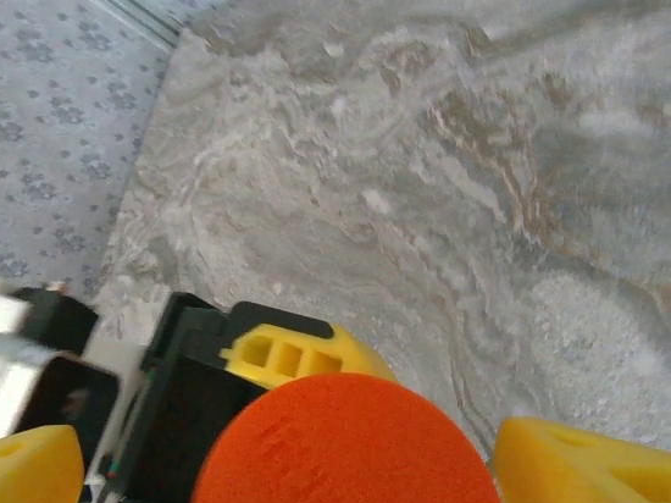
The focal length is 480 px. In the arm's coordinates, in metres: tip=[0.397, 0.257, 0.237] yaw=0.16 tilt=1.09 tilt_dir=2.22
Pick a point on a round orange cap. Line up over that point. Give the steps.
Round orange cap: at (348, 471)
Spot straight below the gripper: (287, 444)
Error right in the picture ≈ 0.018 m
Error up in the picture ≈ -0.005 m
Picture right, in the arm's axes = (cos(yaw), sin(yaw)) = (cos(0.16), sin(0.16)) = (0.987, 0.159)
Picture up, in the arm's axes = (-sin(yaw), cos(yaw)) = (-0.159, 0.987)
Move = error right × picture right + error up × picture up = 0.018 × (0.987, 0.159) + (-0.005) × (-0.159, 0.987) = (0.019, -0.002) m
Goal = tip + move = (0.397, 0.257) + (0.019, -0.002) = (0.416, 0.255) m
Distance to move = √(0.019² + (-0.002)²) = 0.019 m
Already lined up (within 0.02 m)? 0.019 < 0.02, so yes
